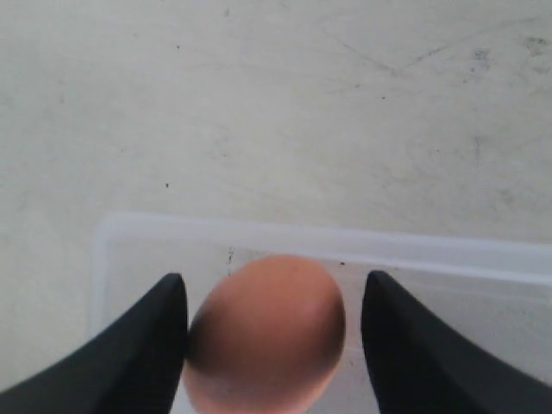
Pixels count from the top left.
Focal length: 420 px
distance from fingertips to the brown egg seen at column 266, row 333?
about 0.016 m
